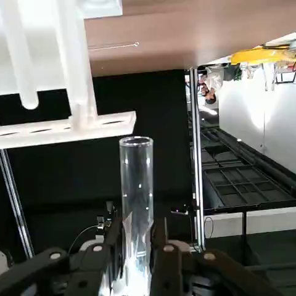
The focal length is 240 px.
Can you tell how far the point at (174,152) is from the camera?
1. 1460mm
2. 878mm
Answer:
1
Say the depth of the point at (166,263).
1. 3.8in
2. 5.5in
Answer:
1
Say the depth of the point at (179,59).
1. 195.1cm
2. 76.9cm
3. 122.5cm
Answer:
2
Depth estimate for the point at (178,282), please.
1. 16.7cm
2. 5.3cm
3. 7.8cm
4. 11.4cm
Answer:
3
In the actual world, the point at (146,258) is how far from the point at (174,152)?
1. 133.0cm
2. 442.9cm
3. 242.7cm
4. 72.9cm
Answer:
1
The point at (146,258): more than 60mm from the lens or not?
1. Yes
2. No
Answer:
1
